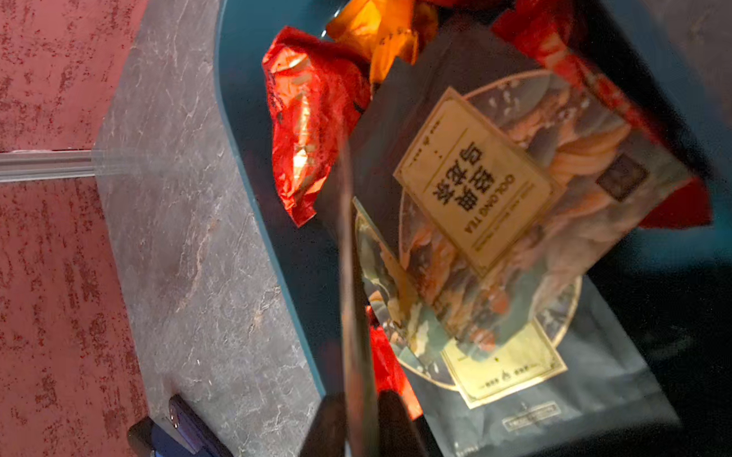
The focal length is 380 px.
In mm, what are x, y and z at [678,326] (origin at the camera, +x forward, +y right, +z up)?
(138, 108, -31)

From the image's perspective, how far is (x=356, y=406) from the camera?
0.085 meters

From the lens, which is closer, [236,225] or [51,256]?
[236,225]

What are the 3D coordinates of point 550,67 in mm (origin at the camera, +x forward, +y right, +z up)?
(111, 54, 45)

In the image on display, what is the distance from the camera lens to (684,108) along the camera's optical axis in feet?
0.262

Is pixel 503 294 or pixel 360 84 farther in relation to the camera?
pixel 360 84

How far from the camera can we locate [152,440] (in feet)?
1.440

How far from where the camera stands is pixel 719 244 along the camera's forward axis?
127 millimetres

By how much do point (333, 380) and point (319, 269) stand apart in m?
0.050

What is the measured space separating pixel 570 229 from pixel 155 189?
1.557 ft

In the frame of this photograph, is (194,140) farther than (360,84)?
Yes

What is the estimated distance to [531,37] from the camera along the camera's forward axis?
117mm

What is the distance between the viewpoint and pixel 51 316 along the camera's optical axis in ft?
1.953

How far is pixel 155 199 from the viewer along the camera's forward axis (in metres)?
0.462

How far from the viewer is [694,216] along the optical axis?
102 mm

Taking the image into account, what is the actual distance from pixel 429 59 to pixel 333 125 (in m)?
0.054

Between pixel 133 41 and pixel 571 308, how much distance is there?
0.524m

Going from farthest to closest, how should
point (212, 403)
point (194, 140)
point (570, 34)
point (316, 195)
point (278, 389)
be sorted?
point (212, 403) > point (194, 140) > point (278, 389) > point (316, 195) > point (570, 34)

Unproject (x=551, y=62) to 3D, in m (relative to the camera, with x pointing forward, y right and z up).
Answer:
(0.111, 0.055, 0.046)

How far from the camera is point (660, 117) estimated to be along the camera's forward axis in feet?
0.333

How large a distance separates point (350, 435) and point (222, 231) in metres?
0.309

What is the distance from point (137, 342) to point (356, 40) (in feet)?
1.957

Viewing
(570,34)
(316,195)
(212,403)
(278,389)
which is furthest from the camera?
(212,403)
